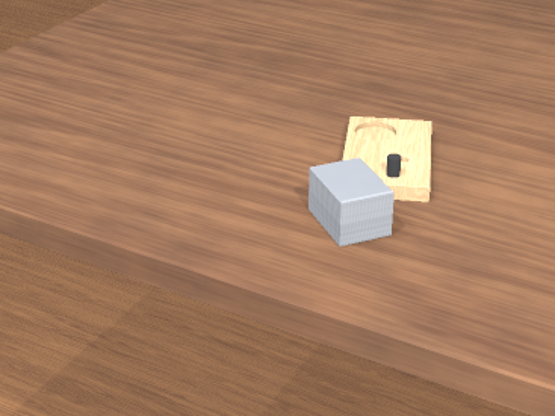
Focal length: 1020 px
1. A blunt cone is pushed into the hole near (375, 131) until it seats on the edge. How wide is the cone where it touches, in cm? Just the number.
3.8
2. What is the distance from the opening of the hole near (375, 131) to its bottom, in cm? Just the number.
0.5
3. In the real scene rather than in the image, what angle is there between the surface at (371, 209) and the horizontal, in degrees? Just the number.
90
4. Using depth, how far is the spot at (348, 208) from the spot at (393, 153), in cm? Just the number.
10.4
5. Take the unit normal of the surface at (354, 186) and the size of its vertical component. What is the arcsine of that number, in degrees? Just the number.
90
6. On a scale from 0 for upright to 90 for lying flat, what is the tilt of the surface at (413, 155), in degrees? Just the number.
89
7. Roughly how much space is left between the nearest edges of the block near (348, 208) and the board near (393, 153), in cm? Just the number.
0.6
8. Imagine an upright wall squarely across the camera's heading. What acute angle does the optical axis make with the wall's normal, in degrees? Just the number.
31
